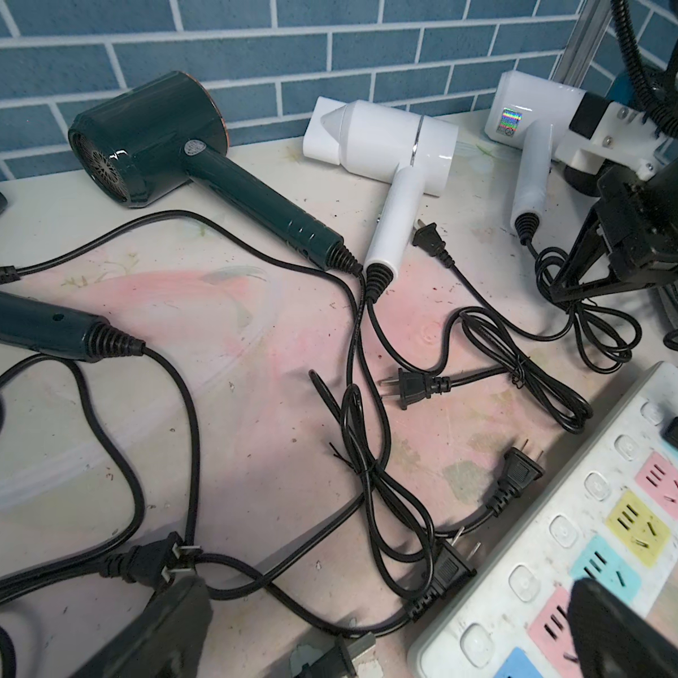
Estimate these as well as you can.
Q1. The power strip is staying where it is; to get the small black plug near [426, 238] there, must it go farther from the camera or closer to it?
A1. Closer

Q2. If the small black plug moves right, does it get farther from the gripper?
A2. Yep

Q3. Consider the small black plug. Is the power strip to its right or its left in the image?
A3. Right

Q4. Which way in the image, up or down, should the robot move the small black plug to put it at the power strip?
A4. Down

